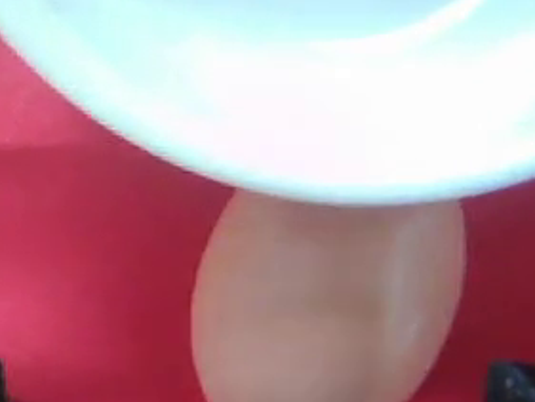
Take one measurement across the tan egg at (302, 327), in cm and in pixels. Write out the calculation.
True size ≈ 4.1 cm
Opposite edges: (194, 322), (447, 334)
Size in the image = √((447 - 194)² + (334 - 322)²) = 253 px
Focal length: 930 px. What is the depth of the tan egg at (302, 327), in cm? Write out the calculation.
Depth = focal length × true size / size in the image = 930 × 4.1 / 253 = 15.1 cm
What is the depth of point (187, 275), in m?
0.177
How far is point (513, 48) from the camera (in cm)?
15.0
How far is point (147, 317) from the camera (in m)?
0.177
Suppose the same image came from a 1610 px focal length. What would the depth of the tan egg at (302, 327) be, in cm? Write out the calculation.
Depth = focal length × true size / size in the image = 1610 × 4.1 / 253 = 26.1 cm
